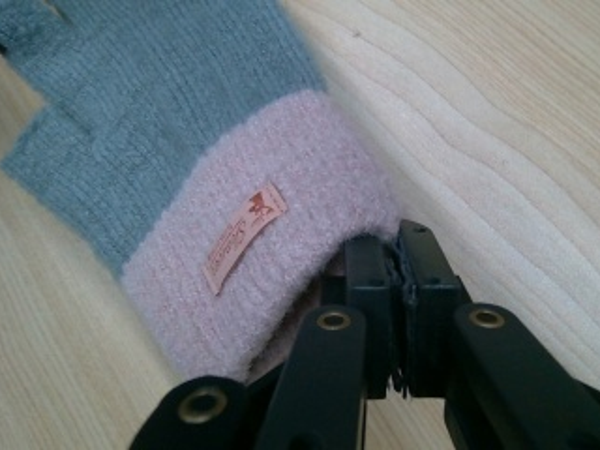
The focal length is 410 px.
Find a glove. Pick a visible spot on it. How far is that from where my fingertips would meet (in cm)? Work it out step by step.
Where the fingertips would meet: at (382, 248), depth ~ 11.2 cm
Glove: at (188, 126), depth ~ 16.4 cm
Ahead = object depth - fingertip depth = 16.4 - 11.2 = 5.2 cm
Right of the fingertips ~ -7.4 cm
Down from the fingertips ~ -4.6 cm
Straight-line distance = sqrt(ahead**2 + right**2 + down**2) = sqrt(5.2**2 + (-7.4)**2 + (-4.6)**2) = 10.1 cm
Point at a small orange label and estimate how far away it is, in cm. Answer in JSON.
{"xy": [263, 209], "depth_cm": 11.8}
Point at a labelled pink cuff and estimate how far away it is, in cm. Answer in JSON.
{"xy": [216, 327], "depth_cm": 11.8}
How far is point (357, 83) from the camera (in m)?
0.186
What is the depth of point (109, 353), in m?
0.159
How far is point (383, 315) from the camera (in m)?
0.076
